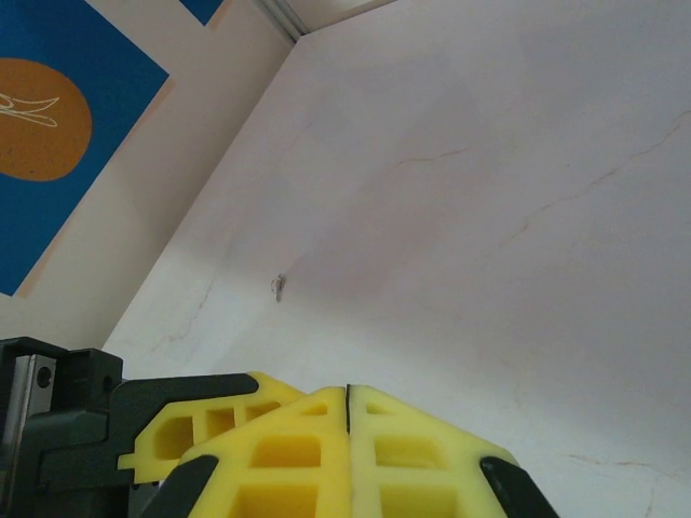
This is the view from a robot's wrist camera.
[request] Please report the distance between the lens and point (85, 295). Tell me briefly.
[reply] The image puts point (85, 295) at a depth of 65.6 cm.
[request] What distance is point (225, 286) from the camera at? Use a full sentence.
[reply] From the viewpoint of this photo, point (225, 286) is 50.8 cm away.
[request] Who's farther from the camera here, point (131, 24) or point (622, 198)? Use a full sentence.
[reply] Of point (131, 24) and point (622, 198), the one with the larger depth is point (131, 24).
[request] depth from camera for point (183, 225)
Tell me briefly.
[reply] From the lens, point (183, 225) is about 67.8 cm away.
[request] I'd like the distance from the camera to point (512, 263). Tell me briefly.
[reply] Point (512, 263) sits 29.2 cm from the camera.
